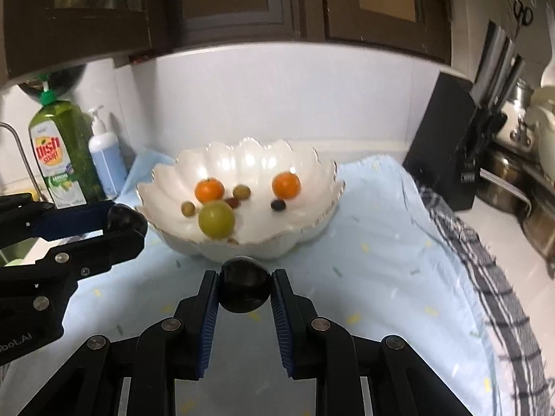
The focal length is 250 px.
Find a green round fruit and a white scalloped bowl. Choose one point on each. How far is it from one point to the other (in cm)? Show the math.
Green round fruit: pixel (217, 220), depth ≈ 30.9 cm
White scalloped bowl: pixel (307, 165), depth ≈ 39.1 cm
Difference in the image plane ≈ 15.8 cm
Depth difference = 39.1 - 30.9 = 8.2 cm
Distance = sqrt(difference in the image plane^2 + depth difference^2) = sqrt(15.8^2 + 8.2^2) = 17.8 cm
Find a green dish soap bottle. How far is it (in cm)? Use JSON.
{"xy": [63, 148], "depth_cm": 34.9}
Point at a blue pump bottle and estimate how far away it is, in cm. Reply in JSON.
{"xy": [106, 159], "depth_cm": 40.4}
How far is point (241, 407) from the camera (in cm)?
15.7
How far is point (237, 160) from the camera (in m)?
0.451
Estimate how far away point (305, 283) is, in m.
0.261
